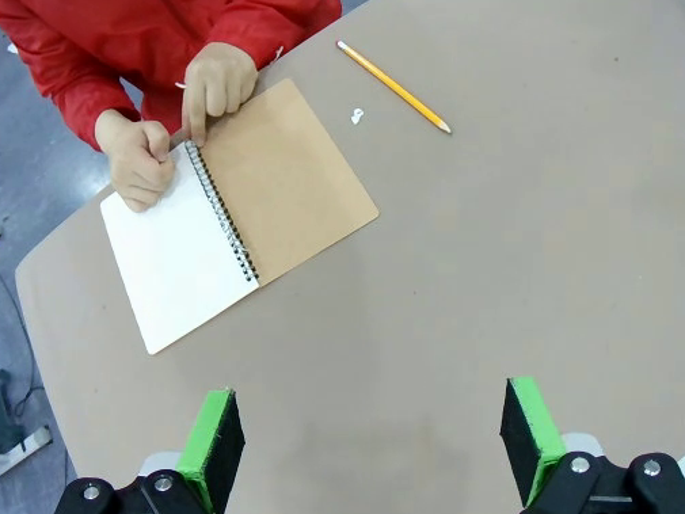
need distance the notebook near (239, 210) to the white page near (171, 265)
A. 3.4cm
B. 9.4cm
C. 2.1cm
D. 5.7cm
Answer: B
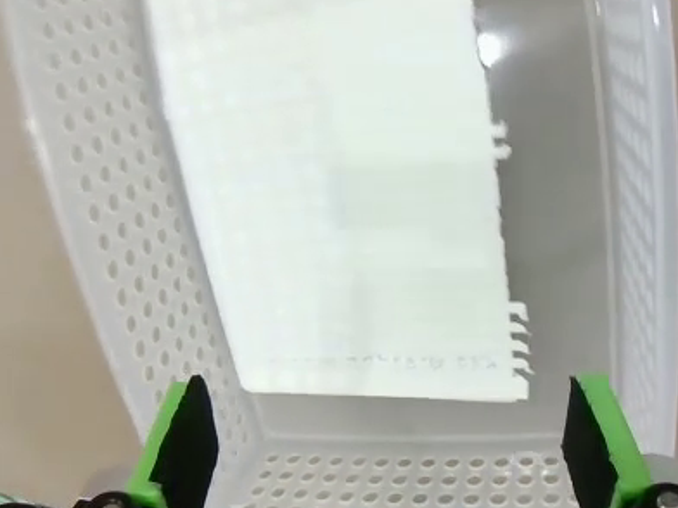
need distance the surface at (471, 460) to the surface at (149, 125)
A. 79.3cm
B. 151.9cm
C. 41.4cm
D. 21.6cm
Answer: D
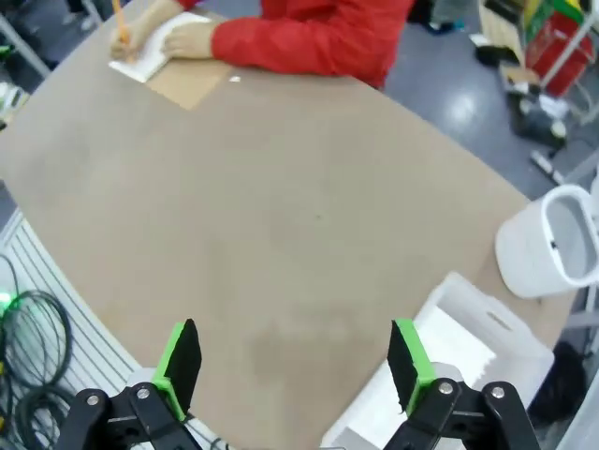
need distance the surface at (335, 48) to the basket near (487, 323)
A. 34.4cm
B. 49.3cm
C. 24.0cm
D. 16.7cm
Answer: B
